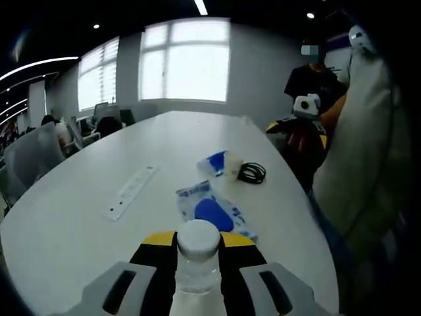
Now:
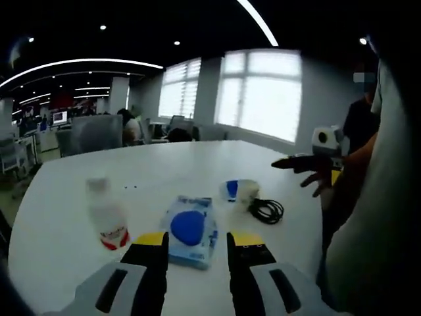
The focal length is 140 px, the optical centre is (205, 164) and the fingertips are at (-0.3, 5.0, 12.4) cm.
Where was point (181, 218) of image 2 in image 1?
[201, 212]
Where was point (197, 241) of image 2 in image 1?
[232, 224]
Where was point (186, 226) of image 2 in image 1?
[211, 216]
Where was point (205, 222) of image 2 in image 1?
[220, 205]
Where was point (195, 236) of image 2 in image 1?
[226, 221]
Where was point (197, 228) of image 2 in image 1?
[222, 213]
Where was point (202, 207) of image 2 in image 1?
[205, 193]
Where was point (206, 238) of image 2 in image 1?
[234, 218]
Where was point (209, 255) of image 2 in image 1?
[249, 229]
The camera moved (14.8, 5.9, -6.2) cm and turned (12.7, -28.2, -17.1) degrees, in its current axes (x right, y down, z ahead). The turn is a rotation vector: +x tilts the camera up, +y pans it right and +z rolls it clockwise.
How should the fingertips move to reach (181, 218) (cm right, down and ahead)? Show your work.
In image 1: (201, 212)
Lens distortion: small
Without the rotation = (201, 212) rotated by (-12.7, 28.2, 17.1) degrees = (254, 264)
Disparity in x = 254 - 181 = 73 px
Pixels from centre = 254 - 205 = 49 px
Depth = (focal length * move right - pixels from centre * move ahead) / disparity = (140 * 14.8 - 49 * (-6.2)) / 73 = (2072 - (-303.8)) / 73 = 2375.8 / 73 = 32.5 cm
Right of the camera ~ -6.1 cm
Down from the camera ~ 13.5 cm
From the fingertips = (right, down, depth) - fingertips = (-6.1, 13.5, 32.5) - (-0.3, 5.0, 12.4) = (-5.8, 8.5, 20.1) cm
Would the fingertips close on that exact spot? no
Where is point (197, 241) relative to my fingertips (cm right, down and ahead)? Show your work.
In image 1: (232, 224)
Lens distortion: noticeable, but triangulation still works here
Without the rotation = (232, 224) rotated by (-12.7, 28.2, 17.1) degrees = (294, 307)
Disparity in x = 294 - 197 = 97 px
Pixels from centre = 294 - 205 = 89 px
Depth = (focal length * move right - pixels from centre * move ahead) / disparity = (140 * 14.8 - 89 * (-6.2)) / 97 = (2072 - (-551.8)) / 97 = 2623.8 / 97 = 27.0 cm
Right of the camera ~ -1.7 cm
Down from the camera ~ 16.8 cm
From the fingertips = (right, down, depth) - fingertips = (-1.7, 16.8, 27.0) - (-0.3, 5.0, 12.4) = (-1.4, 11.8, 14.6) cm
Would the fingertips close on that exact spot? no
